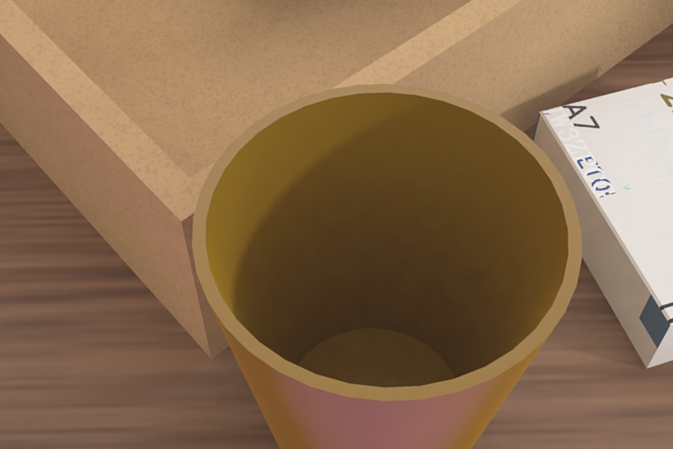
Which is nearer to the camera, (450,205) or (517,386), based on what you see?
(450,205)

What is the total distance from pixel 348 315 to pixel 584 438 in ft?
0.27

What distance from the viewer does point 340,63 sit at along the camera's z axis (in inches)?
15.23

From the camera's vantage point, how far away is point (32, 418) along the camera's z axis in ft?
0.98

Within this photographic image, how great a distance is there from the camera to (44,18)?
40.3cm

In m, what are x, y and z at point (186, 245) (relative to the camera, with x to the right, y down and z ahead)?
(-0.041, 0.006, 0.260)

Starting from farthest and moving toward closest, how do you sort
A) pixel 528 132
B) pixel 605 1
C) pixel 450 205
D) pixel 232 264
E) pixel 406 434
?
pixel 528 132 > pixel 605 1 > pixel 450 205 > pixel 232 264 > pixel 406 434

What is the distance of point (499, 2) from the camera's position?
0.30 m

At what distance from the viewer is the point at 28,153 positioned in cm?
36.3

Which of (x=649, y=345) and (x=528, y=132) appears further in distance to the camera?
(x=528, y=132)

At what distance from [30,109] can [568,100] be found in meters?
0.20

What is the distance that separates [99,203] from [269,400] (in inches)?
4.68

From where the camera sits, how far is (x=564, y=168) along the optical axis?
0.33 meters

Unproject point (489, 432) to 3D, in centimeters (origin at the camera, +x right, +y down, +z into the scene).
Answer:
(4.7, 6.4, 29.6)

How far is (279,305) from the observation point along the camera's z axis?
0.28 meters

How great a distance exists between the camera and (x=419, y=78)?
0.947ft

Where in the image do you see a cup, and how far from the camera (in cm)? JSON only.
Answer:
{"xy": [385, 264], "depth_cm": 29.1}

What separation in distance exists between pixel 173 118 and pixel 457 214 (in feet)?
0.48
